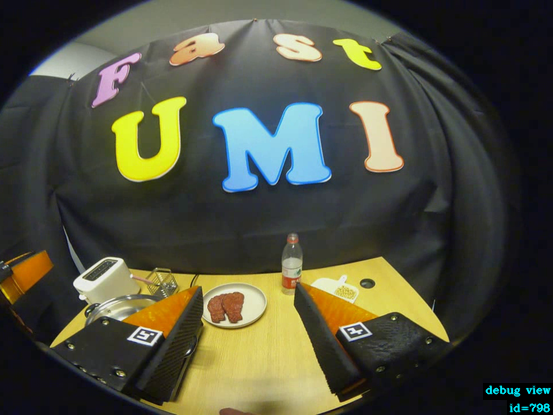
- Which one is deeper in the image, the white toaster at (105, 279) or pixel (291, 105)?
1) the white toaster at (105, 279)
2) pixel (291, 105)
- 2
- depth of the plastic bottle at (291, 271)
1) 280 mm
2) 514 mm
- 2
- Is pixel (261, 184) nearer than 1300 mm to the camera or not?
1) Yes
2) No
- 1
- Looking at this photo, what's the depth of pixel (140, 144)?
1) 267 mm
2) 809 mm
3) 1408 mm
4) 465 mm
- 4
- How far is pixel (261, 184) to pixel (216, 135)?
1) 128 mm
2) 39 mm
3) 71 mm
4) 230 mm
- 4
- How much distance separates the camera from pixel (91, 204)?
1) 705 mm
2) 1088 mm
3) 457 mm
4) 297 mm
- 3
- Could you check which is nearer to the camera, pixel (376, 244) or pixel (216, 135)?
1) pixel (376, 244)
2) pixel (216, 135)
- 2
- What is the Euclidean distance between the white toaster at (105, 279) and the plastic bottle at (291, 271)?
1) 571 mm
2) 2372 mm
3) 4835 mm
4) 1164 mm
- 1
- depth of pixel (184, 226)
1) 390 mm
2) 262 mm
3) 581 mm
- 3
